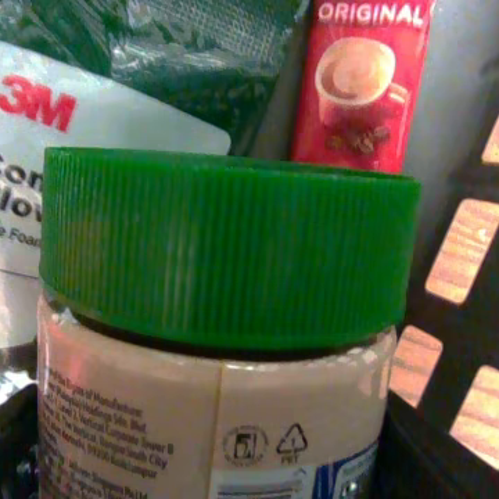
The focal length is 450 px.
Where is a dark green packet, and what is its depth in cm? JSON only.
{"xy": [110, 74], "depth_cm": 10.0}
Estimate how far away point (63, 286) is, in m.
0.066
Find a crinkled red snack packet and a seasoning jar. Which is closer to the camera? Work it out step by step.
Crinkled red snack packet: pixel (368, 40), depth ≈ 10.9 cm
Seasoning jar: pixel (226, 261), depth ≈ 5.5 cm
Depths: 5.5 < 10.9
Answer: seasoning jar
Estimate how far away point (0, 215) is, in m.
0.098
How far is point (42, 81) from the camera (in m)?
0.096
